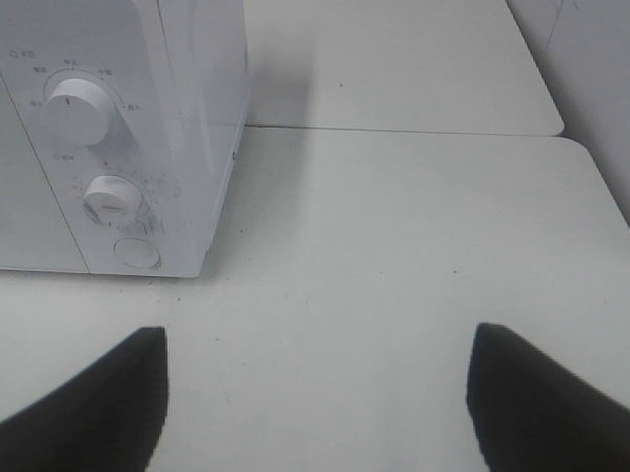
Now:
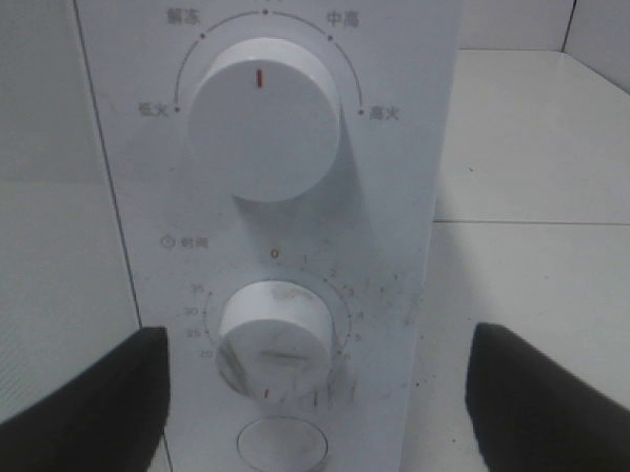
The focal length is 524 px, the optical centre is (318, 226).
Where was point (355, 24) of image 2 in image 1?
[111, 74]
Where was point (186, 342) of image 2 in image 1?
[76, 202]
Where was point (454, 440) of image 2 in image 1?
[250, 259]
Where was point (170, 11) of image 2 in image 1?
[34, 67]
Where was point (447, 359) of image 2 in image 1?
[265, 217]
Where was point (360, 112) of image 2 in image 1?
[123, 106]
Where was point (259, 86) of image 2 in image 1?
[68, 104]
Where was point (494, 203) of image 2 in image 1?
[348, 111]
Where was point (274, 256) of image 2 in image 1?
[105, 164]
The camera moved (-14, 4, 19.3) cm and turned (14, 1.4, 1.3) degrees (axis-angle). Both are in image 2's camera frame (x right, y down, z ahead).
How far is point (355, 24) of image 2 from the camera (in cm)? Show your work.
In image 1: (111, 74)
Lens distortion: small
With the camera's turn undone = (111, 74) rotated by (-14, -1.4, -1.3) degrees = (102, 210)
Shift in x = 102 - 355 = -253 px
Pixels from centre = 102 - 318 = -216 px
Depth = (focal length * move right - pixels from centre * move ahead) / shift = (524 * (-14) - (-216) * 19.3) / (-253) = (-7336 - (-4168.8)) / (-253) = -3167.2 / (-253) = 12.5 cm
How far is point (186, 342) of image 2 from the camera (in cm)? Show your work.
In image 1: (76, 202)
Lens distortion: small
With the camera's turn undone = (76, 202) rotated by (-14, -1.4, -1.3) degrees = (56, 338)
Shift in x = 56 - 186 = -130 px
Pixels from centre = 56 - 318 = -262 px
Depth = (focal length * move right - pixels from centre * move ahead) / shift = (524 * (-14) - (-262) * 19.3) / (-130) = (-7336 - (-5056.6)) / (-130) = -2279.4 / (-130) = 17.5 cm
